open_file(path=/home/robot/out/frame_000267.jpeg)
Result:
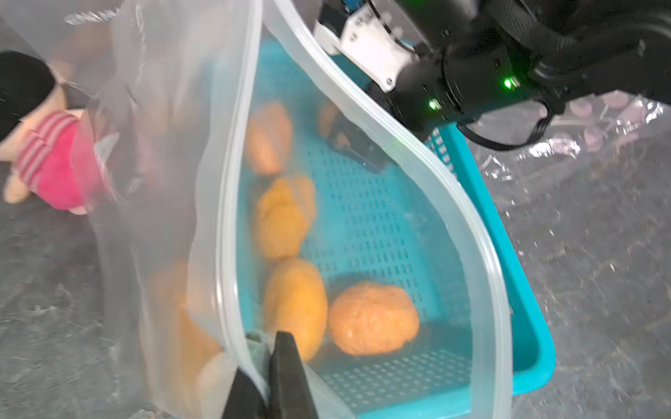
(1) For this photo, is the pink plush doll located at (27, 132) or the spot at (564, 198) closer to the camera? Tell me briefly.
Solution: Closer: the pink plush doll located at (27, 132)
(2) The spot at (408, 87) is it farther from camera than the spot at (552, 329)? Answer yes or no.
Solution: No.
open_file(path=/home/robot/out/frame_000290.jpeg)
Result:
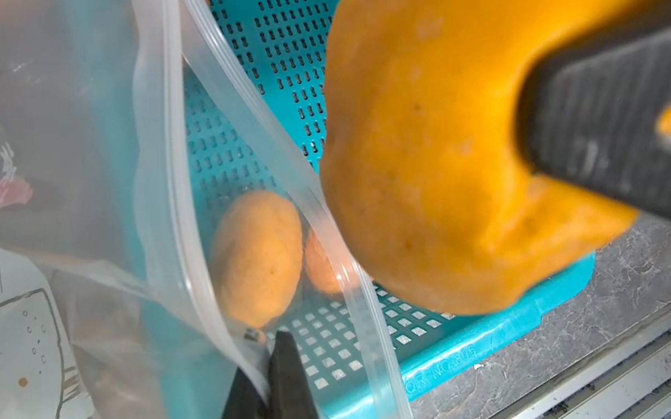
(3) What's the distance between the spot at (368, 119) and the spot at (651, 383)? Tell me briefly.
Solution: Roughly 451 millimetres.
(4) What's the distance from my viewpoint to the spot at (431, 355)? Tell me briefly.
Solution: Depth: 212 millimetres.
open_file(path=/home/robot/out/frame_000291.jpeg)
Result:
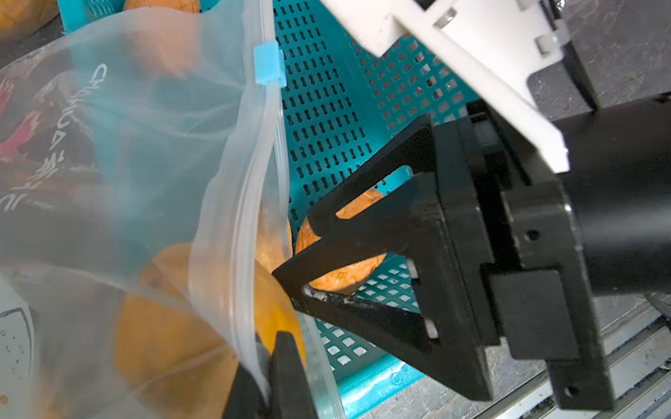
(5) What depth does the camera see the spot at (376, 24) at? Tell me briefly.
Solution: Looks like 116 millimetres.
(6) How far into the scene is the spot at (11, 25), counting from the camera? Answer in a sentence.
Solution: The camera is 227 millimetres from the spot at (11, 25).
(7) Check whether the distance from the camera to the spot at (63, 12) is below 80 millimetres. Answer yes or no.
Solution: No.
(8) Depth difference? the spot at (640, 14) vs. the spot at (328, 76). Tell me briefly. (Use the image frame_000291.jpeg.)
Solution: Roughly 194 millimetres.
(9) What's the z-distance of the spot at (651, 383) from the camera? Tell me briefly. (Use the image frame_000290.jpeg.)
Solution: Somewhere near 405 millimetres.
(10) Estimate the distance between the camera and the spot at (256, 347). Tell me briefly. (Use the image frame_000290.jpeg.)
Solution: 92 millimetres from the camera.
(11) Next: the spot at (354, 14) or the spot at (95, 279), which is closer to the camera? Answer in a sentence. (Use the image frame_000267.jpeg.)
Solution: Pretty sure it's the spot at (354, 14).
